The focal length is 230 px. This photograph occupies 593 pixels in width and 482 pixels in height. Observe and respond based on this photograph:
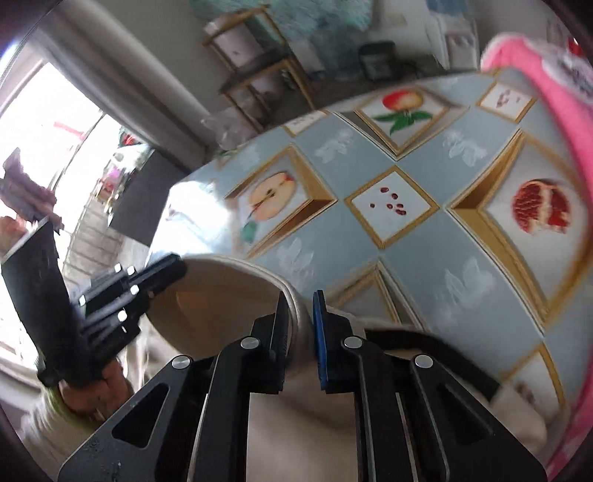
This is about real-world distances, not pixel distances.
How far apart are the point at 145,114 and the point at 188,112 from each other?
0.31 m

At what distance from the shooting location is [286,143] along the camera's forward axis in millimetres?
300

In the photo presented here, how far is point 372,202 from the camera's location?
0.648 feet

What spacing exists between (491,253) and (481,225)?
2.3 cm

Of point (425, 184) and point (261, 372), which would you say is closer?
point (261, 372)

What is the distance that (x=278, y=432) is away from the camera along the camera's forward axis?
0.13 m

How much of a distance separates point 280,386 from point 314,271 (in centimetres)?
13.3

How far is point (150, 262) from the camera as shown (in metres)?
0.35

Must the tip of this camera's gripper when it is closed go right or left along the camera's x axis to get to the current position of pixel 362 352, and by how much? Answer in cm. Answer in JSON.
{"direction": "right", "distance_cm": 2.0}

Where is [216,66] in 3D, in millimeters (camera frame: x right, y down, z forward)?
(-553, -1139, 1055)

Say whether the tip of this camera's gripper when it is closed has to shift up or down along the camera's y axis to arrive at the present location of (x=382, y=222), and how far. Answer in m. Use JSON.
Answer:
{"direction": "up", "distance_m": 0.055}

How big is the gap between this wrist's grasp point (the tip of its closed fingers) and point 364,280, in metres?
0.06

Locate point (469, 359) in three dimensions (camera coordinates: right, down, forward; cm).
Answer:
(10.7, 7.4, 10.2)

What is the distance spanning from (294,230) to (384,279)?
105 millimetres

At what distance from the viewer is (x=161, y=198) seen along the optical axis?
123.2 centimetres

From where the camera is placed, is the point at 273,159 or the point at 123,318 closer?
the point at 123,318

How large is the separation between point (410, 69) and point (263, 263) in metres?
1.53

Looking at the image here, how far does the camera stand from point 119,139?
3.677 feet

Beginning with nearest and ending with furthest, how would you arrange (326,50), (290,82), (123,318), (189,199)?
1. (123,318)
2. (189,199)
3. (326,50)
4. (290,82)

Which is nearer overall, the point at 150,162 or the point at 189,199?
the point at 189,199

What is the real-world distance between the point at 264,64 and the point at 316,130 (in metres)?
0.94

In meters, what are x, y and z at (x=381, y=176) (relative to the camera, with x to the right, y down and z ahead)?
(0.077, -0.065, 0.204)

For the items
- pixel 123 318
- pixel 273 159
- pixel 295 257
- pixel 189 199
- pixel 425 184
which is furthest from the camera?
pixel 189 199

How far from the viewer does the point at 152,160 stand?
3.813ft

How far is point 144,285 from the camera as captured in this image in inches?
5.84

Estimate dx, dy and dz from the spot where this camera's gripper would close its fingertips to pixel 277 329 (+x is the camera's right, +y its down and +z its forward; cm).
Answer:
(-1.1, -0.1, -4.1)

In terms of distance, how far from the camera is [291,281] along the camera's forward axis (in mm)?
203
